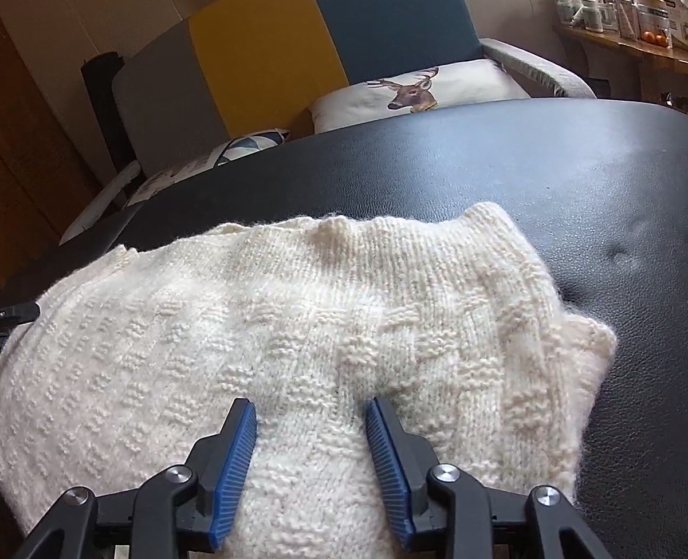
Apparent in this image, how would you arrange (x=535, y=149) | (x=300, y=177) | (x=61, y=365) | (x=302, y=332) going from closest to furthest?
(x=302, y=332), (x=61, y=365), (x=535, y=149), (x=300, y=177)

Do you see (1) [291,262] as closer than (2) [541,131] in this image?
Yes

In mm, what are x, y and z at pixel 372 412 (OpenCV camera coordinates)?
(10, 43, 108)

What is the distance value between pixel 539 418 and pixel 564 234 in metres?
0.155

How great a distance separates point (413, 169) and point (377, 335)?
0.706 feet

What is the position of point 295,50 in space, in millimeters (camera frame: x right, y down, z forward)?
(-111, -607, 781)

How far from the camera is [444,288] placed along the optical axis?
147mm

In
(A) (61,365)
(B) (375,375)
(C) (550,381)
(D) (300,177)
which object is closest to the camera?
(C) (550,381)

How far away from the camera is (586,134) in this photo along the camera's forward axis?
279 mm

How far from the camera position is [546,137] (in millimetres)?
290

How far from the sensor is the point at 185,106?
89.6 cm

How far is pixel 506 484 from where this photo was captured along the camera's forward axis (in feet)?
0.266

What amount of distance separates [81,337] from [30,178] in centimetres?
144.0

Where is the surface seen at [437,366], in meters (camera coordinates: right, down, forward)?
(0.034, 0.030, 0.119)

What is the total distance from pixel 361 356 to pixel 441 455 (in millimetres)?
50

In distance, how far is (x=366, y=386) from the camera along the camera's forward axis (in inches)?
4.79

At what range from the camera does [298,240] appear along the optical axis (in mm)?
214

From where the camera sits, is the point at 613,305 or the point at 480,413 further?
the point at 613,305

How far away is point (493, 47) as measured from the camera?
663 mm

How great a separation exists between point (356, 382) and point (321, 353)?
0.021m

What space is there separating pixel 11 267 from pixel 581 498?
156.0 cm

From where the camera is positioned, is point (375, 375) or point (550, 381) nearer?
point (550, 381)

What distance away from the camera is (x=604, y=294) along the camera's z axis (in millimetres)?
159
